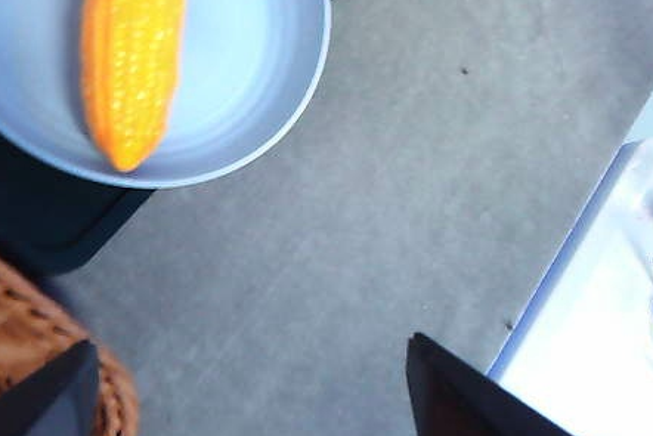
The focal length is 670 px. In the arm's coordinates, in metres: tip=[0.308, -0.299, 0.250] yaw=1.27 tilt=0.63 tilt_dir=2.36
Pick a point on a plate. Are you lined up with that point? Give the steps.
Plate: pixel (259, 16)
Where the gripper would land if it went straight down: (113, 339)
Offset right in the image ≈ 0.072 m
Offset up in the image ≈ 0.175 m
Image right, in the arm's axes = (cos(yaw), sin(yaw)) = (cos(1.27), sin(1.27)) = (0.296, 0.955)
Image up, in the arm's axes = (-sin(yaw), cos(yaw)) = (-0.955, 0.296)
Move = offset right · image right + offset up · image up = 0.072 · (0.296, 0.955) + 0.175 · (-0.955, 0.296) = (-0.146, 0.121) m
Goal = tip + move = (0.308, -0.299) + (-0.146, 0.121) = (0.162, -0.178) m
Length of the move = √((-0.146)² + 0.121²) = 0.190 m
Lined up (within 0.02 m)? 0.190 ≥ 0.02, so no
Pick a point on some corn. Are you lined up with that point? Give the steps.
Corn: pixel (132, 16)
Where the gripper would land if it went straight down: (113, 339)
Offset right in the image ≈ -0.003 m
Offset up in the image ≈ 0.145 m
Image right, in the arm's axes = (cos(yaw), sin(yaw)) = (cos(1.27), sin(1.27)) = (0.296, 0.955)
Image up, in the arm's axes = (-sin(yaw), cos(yaw)) = (-0.955, 0.296)
Move = offset right · image right + offset up · image up = -0.003 · (0.296, 0.955) + 0.145 · (-0.955, 0.296) = (-0.139, 0.040) m
Goal = tip + move = (0.308, -0.299) + (-0.139, 0.040) = (0.169, -0.259) m
Length of the move = √((-0.139)² + 0.040²) = 0.145 m
Lined up (within 0.02 m)? 0.145 ≥ 0.02, so no
